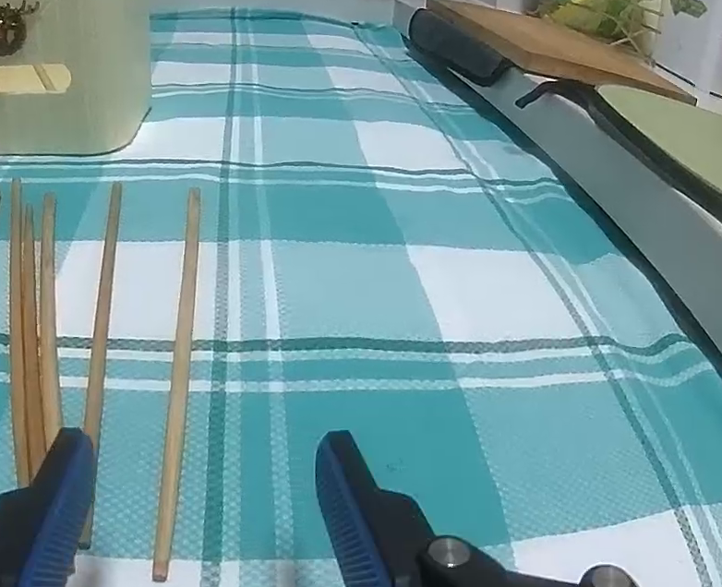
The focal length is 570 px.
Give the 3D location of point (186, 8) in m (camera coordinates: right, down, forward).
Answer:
(-0.229, -0.414, 0.718)

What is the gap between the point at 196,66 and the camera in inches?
20.85

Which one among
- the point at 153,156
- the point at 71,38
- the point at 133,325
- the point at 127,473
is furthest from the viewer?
the point at 153,156

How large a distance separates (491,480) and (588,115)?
28.7cm

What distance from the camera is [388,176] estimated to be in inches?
14.74

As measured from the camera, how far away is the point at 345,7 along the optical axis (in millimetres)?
770

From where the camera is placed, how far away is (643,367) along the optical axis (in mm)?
257

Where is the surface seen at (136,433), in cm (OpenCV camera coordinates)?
(-7.6, 4.9, 18.0)

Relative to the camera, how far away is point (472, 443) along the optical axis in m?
0.205

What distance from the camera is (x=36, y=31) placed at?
0.286 metres

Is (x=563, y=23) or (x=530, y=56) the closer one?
(x=530, y=56)

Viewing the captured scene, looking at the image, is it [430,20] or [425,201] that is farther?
[430,20]

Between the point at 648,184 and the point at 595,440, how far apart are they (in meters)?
0.176

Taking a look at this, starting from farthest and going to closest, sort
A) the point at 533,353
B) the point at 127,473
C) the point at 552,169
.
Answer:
the point at 552,169 > the point at 533,353 > the point at 127,473

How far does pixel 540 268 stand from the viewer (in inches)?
12.32

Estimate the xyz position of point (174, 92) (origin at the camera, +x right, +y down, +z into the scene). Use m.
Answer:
(-0.159, -0.180, 0.461)

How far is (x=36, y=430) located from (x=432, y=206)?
0.857ft

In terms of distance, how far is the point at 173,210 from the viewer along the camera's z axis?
0.989ft

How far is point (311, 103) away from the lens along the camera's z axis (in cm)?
47.1

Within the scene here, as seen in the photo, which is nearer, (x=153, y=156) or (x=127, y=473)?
(x=127, y=473)

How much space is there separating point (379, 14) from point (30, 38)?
1.993 feet

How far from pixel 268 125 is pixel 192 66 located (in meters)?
0.181

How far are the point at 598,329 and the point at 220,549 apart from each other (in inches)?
8.33
